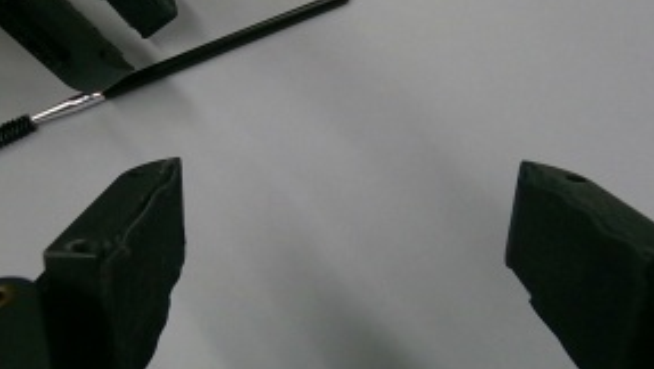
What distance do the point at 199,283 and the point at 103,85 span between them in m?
0.09

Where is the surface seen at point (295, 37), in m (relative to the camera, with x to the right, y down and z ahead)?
(-0.014, -0.064, 0.210)

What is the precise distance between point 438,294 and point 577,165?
6.9 centimetres

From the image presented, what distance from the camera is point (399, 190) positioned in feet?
0.57

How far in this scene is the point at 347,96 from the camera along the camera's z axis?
0.19m

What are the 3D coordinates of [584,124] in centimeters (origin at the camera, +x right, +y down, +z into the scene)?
(9.3, -2.2, 18.3)

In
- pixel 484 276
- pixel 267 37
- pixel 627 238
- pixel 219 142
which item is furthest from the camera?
pixel 267 37

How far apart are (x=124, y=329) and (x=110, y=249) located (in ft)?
0.04

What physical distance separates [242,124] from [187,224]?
45mm

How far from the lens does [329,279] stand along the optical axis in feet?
0.52

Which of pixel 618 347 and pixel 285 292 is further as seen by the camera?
pixel 285 292

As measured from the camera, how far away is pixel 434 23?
0.689 ft

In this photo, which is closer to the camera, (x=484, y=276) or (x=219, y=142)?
(x=484, y=276)

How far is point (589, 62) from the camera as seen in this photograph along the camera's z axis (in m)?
0.20

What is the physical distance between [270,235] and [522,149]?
94mm

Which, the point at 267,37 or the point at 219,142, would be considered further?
the point at 267,37

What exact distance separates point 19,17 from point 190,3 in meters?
0.08

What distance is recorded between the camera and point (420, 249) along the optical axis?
163mm

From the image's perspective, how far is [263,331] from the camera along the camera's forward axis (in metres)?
0.15

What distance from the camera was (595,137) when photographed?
0.591ft

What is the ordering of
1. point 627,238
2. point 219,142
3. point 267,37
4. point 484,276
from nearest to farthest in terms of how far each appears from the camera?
point 627,238 → point 484,276 → point 219,142 → point 267,37

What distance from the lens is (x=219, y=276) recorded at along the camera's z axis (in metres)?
0.16

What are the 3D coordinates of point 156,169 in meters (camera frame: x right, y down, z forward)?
(-0.032, -0.003, 0.091)
